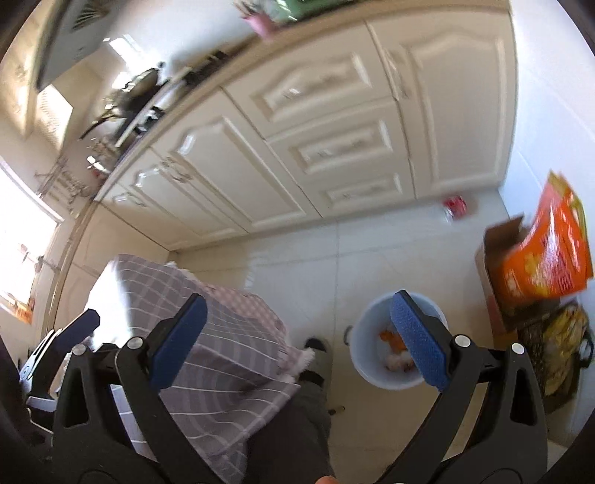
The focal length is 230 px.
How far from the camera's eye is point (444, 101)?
45.8cm

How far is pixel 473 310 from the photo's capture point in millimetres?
580

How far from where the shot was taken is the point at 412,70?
41.0 cm

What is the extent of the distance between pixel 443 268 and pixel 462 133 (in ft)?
1.562

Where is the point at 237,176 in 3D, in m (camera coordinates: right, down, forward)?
(-0.229, -0.199, 0.821)

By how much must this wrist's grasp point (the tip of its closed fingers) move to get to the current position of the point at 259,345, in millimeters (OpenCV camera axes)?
(-69, 161, 224)

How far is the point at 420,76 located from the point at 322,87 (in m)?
0.257

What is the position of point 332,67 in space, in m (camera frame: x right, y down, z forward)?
(0.080, -0.388, 0.448)

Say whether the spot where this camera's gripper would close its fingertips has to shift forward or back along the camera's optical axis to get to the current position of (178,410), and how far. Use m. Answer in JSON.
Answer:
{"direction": "forward", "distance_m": 0.049}

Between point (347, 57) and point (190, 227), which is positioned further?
point (190, 227)

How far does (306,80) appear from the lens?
486 mm

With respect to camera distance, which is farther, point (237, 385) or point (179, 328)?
point (237, 385)

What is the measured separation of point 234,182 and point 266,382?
0.715 m

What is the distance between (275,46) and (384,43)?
25.5 cm

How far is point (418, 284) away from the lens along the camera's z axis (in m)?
0.735

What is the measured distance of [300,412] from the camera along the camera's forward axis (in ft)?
0.942

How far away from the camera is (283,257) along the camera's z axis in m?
1.104

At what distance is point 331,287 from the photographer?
2.967ft

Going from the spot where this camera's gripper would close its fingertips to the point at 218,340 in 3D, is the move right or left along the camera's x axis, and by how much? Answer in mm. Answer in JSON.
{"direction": "left", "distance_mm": 121}

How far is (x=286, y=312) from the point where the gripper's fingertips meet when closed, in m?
0.869

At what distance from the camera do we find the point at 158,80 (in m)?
0.791

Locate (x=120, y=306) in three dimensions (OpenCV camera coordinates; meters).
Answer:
(-0.280, 0.121, 0.264)

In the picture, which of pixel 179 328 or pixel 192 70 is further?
pixel 192 70

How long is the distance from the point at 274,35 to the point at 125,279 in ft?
2.456

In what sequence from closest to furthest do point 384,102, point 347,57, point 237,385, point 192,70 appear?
point 237,385, point 347,57, point 384,102, point 192,70

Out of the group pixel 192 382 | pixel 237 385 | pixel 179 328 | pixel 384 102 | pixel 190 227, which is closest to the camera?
pixel 179 328

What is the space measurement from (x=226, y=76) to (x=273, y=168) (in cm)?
36.3
